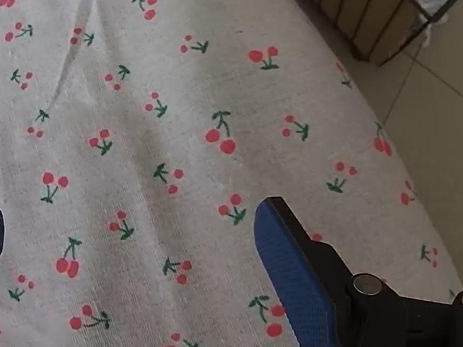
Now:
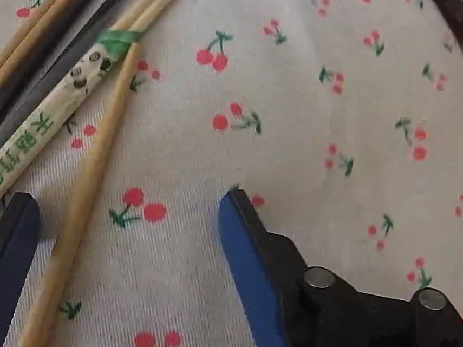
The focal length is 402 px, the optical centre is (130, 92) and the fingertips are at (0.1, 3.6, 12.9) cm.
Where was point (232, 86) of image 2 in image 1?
[17, 13]
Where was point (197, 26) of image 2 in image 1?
out of view
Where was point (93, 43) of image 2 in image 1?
out of view
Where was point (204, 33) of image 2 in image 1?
out of view
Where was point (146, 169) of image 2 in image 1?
out of view
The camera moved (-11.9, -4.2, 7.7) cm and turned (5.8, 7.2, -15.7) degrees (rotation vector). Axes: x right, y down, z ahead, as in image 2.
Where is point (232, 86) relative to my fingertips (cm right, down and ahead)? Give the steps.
Same point in image 1: (17, 13)
Lens distortion: small
Corrected for the turn = (17, 13) rotated by (-5.8, -7.2, 15.7) degrees = (-15, 17)
Shift in x = -15 - 232 = -247 px
Pixels from centre = -15 - 130 = -145 px
Depth = (focal length * move right - pixels from centre * move ahead) / shift = (402 * (-11.9) - (-145) * 7.7) / (-247) = (-4783.8 - (-1116.5)) / (-247) = -3667.3 / (-247) = 14.8 cm
Right of the camera = (x - centre x) * depth / focal length = (232 - 130) * 14.8 / 402 = 3.8 cm
Down from the camera = (y - centre y) * depth / focal length = (86 - 92) * 14.8 / 402 = -0.2 cm
Offset = (right, down, depth) - fingertips = (3.8, -0.2, 14.8) - (0.1, 3.6, 12.9) = (3.7, -3.8, 1.9) cm
If I closed now, would that point be between the fingertips? no
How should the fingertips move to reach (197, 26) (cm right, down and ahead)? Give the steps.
Same point in image 1: out of view, so can't triangulate
Depth ~ 15.5 cm
Right of the camera = (x - centre x) * depth / focal length = (197 - 130) * 15.5 / 402 = 2.6 cm
Down from the camera = (y - centre y) * depth / focal length = (26 - 92) * 15.5 / 402 = -2.5 cm
Offset = (right, down, depth) - fingertips = (2.6, -2.5, 15.5) - (0.1, 3.6, 12.9) = (2.5, -6.1, 2.6) cm
If I closed now, would that point be between the fingertips? no
